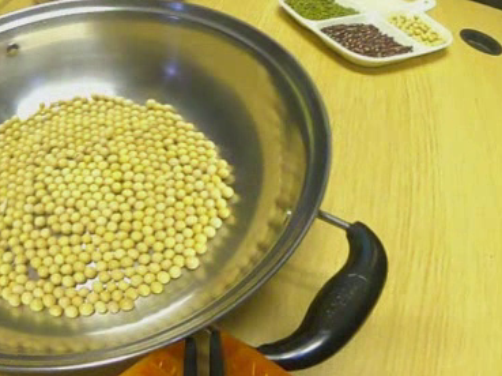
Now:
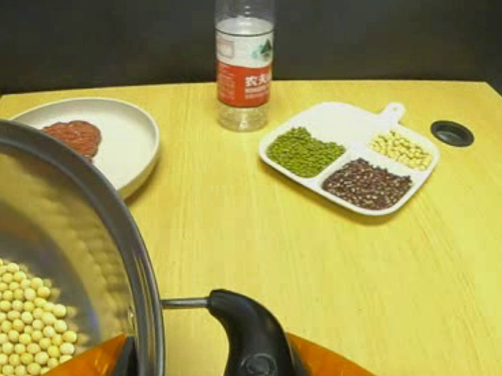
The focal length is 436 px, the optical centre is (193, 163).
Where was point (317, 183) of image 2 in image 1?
[318, 26]
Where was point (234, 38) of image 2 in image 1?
out of view
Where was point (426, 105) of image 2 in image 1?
[465, 15]
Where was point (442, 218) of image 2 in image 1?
[432, 91]
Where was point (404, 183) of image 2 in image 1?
[404, 50]
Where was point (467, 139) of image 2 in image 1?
[494, 51]
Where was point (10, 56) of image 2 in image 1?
out of view
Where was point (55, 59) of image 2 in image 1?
out of view
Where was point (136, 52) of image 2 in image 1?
out of view
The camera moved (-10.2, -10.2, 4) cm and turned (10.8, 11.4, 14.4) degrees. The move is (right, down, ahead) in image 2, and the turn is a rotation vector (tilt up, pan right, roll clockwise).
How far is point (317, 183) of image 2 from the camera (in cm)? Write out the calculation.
In image 1: (318, 26)
Lens distortion: too large to triangulate
Estimated depth ≈ 38.2 cm
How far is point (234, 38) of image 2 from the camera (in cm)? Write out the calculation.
In image 1: out of view, so can't triangulate
Estimated depth ≈ 42.4 cm
